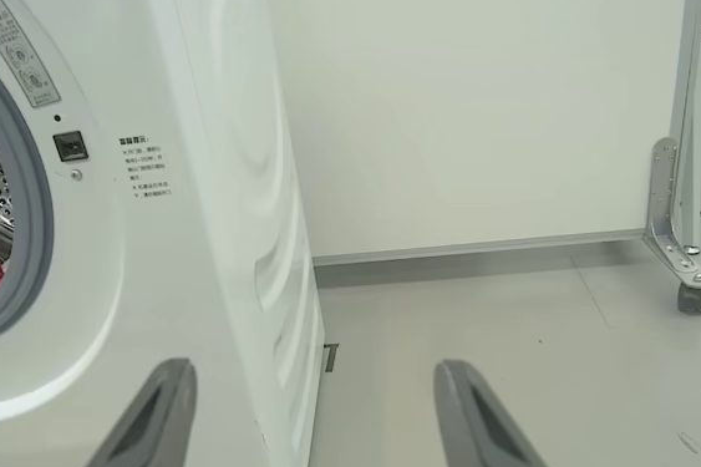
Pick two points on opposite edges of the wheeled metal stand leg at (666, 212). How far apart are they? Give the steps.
Physical size ≈ 24.6 cm
Edges: (652, 156), (693, 313)
Size in pixels = √((693 − 652)² + (313 − 156)²) = 162 px
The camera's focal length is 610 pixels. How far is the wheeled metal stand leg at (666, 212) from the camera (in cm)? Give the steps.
Depth = focal length × physical size / size in pixels = 610 × 24.6 / 162 = 92.6 cm
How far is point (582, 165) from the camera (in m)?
0.93
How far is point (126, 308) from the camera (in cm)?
47.6
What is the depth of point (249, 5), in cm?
62.3
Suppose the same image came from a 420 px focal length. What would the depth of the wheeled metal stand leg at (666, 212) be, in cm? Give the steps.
Depth = focal length × physical size / size in pixels = 420 × 24.6 / 162 = 63.8 cm
